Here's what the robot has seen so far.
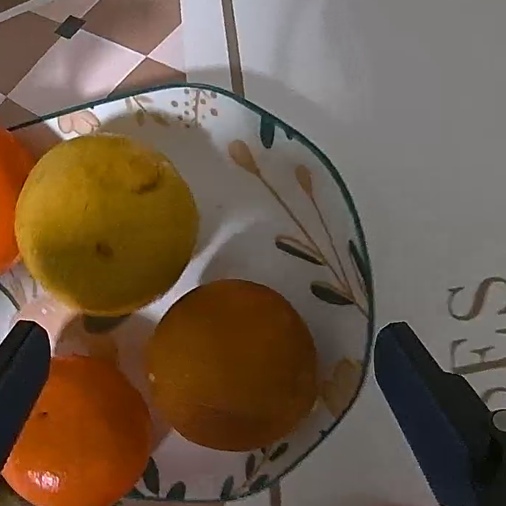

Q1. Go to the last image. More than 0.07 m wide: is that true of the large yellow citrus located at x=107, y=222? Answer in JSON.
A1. {"answer": false}

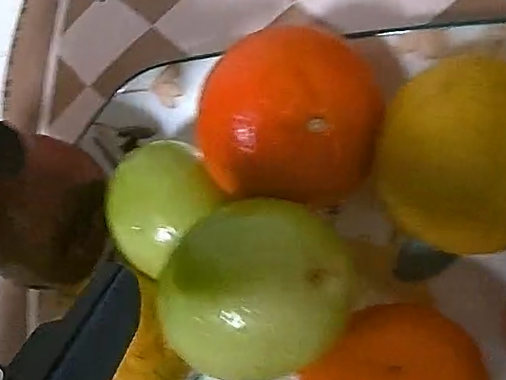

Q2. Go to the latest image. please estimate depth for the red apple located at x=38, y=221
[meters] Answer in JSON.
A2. {"answer_m": 0.168}

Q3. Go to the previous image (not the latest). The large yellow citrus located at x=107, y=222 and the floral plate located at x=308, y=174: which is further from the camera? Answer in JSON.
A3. {"answer": "floral plate"}

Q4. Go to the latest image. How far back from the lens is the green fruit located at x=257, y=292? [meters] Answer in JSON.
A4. {"answer_m": 0.123}

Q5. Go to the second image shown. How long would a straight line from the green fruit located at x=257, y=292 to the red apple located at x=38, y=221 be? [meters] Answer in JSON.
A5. {"answer_m": 0.100}

